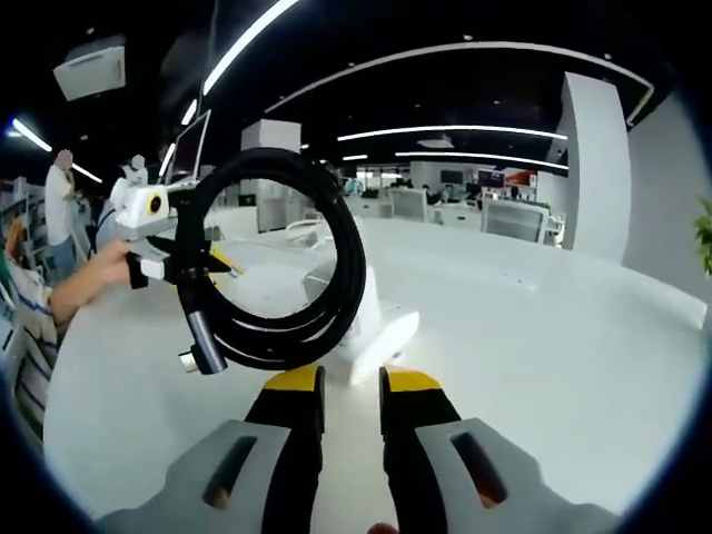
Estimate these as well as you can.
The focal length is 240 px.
Q: Which one is less deep in the scene, the desk at (x=534, y=367) or the spot at (x=457, y=122)?
(A) the spot at (x=457, y=122)
(B) the desk at (x=534, y=367)
A: B
Q: Which sits closer to the camera, the spot at (x=249, y=185) or the spot at (x=171, y=372), in this frame?
(A) the spot at (x=249, y=185)
(B) the spot at (x=171, y=372)
A: B
Q: distance the desk at (x=534, y=367) and the spot at (x=407, y=346)
(A) 0.033 metres
(B) 0.082 metres
(C) 0.130 metres
(D) 0.052 metres
A: C
Q: I'd like the distance from the camera to the spot at (x=460, y=401).
(A) 0.955 metres
(B) 0.261 metres
(C) 0.136 metres
(D) 0.499 metres
A: C
Q: Does the camera see the spot at (x=407, y=346) at a greater distance than the spot at (x=325, y=303)?
(A) No
(B) Yes
A: B
Q: Tell me how far into the scene the spot at (x=241, y=416) sits, measured from the camera.
(A) 0.056 metres
(B) 0.491 metres
(C) 0.238 metres
(D) 0.115 metres
A: D
